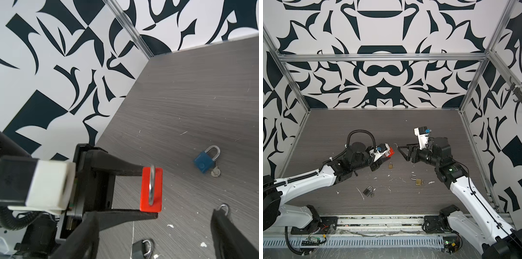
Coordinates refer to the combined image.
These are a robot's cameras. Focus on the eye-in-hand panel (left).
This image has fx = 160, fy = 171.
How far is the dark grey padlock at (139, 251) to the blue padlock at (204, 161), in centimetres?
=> Estimated: 22.4 cm.
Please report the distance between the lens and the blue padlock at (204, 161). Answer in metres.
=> Approximately 0.333 m.
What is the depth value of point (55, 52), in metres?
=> 0.697 m or so.
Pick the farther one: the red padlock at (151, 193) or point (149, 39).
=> Point (149, 39).
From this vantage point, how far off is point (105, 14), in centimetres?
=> Roughly 75.5 cm.
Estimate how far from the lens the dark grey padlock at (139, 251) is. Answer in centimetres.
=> About 34.7 cm.
